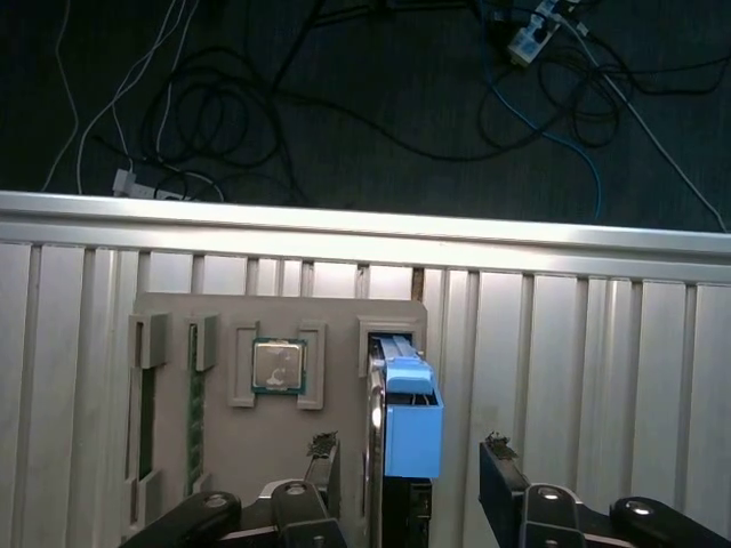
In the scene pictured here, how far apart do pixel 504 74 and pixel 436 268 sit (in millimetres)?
1024

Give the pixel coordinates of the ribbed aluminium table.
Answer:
(572, 365)

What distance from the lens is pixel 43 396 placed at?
323mm

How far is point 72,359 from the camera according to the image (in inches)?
12.71

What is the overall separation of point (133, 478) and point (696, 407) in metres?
0.40

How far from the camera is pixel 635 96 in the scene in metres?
1.15

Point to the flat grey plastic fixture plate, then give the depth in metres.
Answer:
(342, 325), 0.317 metres

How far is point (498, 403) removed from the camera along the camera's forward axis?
0.32 m

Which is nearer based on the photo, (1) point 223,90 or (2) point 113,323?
(2) point 113,323

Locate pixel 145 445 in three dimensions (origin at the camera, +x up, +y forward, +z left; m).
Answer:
(-0.114, 0.308, 0.151)

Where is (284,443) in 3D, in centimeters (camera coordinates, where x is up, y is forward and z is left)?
(-11.4, 31.5, 5.6)

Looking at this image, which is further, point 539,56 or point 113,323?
point 539,56

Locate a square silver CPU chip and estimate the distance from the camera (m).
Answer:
[278,365], 0.304 m

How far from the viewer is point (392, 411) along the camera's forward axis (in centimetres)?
16.5

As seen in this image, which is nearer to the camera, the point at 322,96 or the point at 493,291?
the point at 493,291

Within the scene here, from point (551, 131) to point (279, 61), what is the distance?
0.72m

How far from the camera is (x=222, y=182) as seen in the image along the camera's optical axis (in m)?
1.16

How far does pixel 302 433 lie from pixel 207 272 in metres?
0.13

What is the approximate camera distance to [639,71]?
115.3 cm

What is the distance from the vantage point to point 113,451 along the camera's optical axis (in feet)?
1.05
